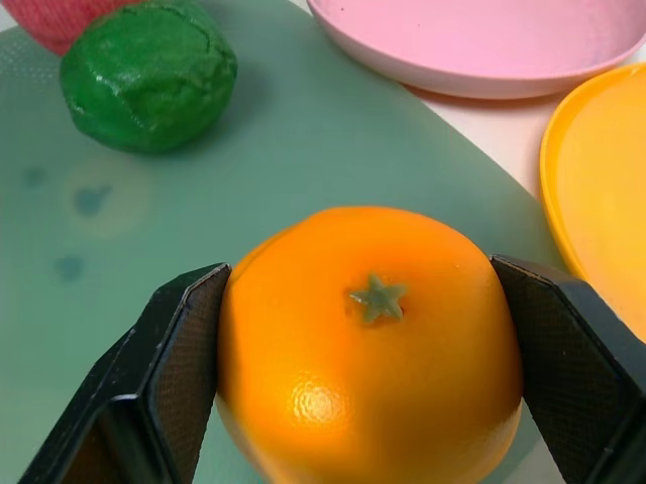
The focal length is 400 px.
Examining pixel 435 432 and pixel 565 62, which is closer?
pixel 435 432

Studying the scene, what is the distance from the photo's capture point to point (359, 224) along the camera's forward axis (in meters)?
0.092

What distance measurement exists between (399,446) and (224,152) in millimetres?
149

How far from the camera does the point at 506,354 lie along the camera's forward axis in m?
0.079

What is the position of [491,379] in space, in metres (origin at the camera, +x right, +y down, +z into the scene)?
(0.033, 0.026, 0.074)

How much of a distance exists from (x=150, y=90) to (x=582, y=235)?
17.8cm

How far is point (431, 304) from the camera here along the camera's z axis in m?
0.078

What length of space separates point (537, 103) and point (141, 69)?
18.9 centimetres

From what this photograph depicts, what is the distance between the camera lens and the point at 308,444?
6.9 centimetres

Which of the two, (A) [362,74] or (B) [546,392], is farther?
(A) [362,74]

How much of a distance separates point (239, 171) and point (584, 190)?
0.152 m

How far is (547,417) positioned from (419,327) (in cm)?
3.0

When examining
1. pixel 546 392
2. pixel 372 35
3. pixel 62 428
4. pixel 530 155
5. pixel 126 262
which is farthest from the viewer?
pixel 372 35

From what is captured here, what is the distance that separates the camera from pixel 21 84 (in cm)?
20.5

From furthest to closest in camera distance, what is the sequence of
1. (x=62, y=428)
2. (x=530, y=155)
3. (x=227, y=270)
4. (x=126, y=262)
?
1. (x=530, y=155)
2. (x=126, y=262)
3. (x=227, y=270)
4. (x=62, y=428)

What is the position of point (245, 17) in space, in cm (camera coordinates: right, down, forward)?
(-4.4, -13.6, 24.2)

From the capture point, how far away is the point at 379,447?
6.8cm

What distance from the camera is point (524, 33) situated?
9.13 inches

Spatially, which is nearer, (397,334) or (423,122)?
(397,334)

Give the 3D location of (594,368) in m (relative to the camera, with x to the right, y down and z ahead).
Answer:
(0.043, 0.020, 0.062)

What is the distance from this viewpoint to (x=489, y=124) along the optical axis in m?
0.198

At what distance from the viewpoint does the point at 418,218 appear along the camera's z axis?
9.6 cm

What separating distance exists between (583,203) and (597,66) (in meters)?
0.082
